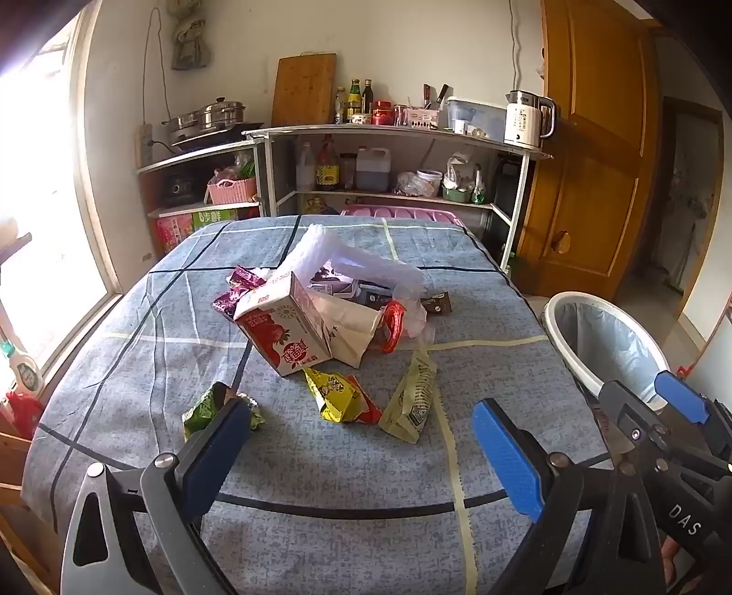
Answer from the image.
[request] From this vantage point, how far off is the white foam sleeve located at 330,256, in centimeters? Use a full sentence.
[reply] From the viewpoint of this photo, the white foam sleeve located at 330,256 is 25.5 centimeters away.
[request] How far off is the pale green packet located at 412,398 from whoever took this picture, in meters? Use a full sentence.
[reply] The pale green packet located at 412,398 is at a depth of 0.205 meters.
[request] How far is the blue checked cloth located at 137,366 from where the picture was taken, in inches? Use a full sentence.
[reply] The blue checked cloth located at 137,366 lies at roughly 8.7 inches from the camera.
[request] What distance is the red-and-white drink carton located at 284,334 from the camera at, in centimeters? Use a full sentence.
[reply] Seen from the camera, the red-and-white drink carton located at 284,334 lies at a depth of 21.0 centimeters.
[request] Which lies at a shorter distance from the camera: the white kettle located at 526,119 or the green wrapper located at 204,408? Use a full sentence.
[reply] Between the green wrapper located at 204,408 and the white kettle located at 526,119, the nearer to the camera turns out to be the green wrapper.
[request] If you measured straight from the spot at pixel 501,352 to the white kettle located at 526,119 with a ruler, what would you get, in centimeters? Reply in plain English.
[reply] Straight-line distance, the spot at pixel 501,352 to the white kettle located at 526,119: 96.6 centimeters.
